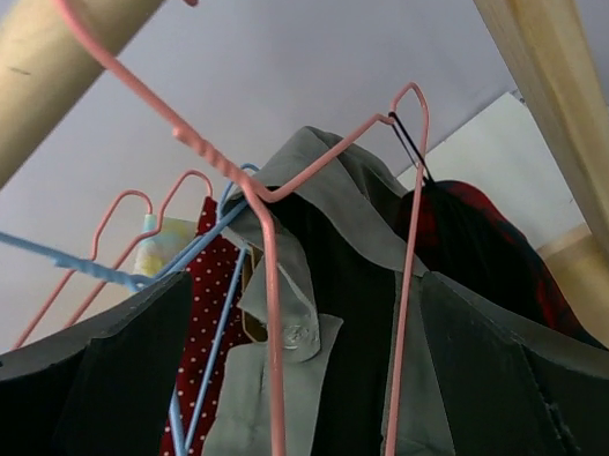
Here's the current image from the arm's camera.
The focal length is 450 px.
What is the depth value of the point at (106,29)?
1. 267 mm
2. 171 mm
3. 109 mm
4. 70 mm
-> 3.
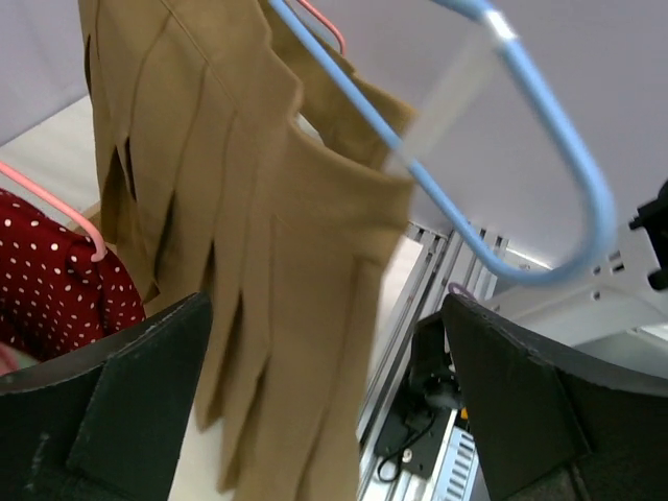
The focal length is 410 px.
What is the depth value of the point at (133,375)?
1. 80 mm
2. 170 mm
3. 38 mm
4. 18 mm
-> 1.
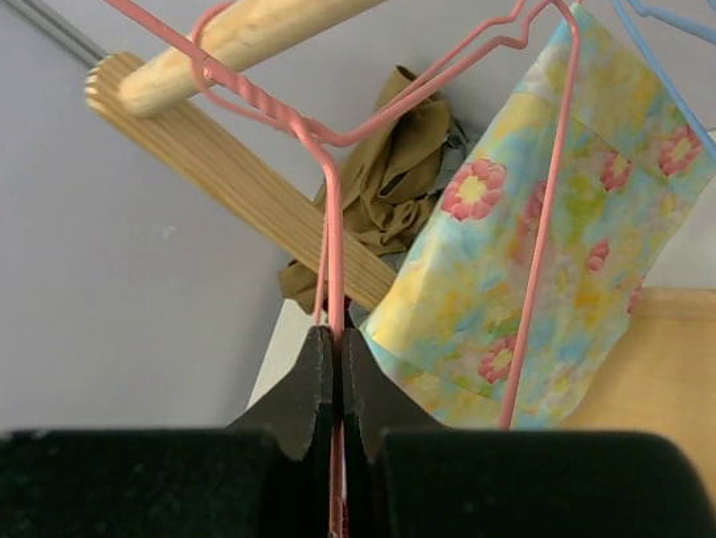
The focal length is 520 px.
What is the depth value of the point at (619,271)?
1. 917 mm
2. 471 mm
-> 2.
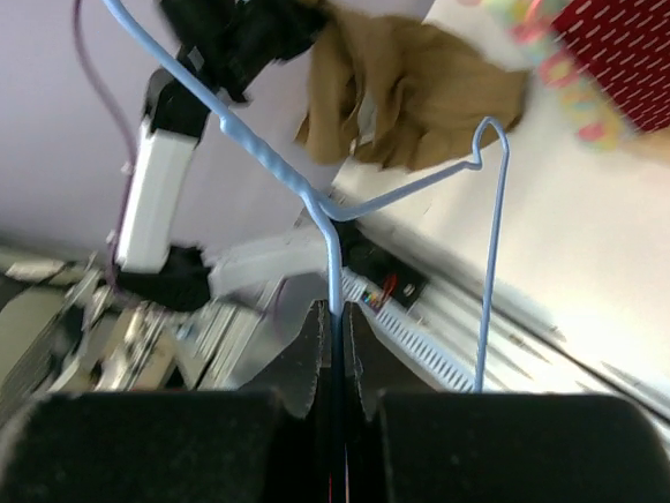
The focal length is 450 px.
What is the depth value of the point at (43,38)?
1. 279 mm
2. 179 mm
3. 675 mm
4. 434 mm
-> 3.
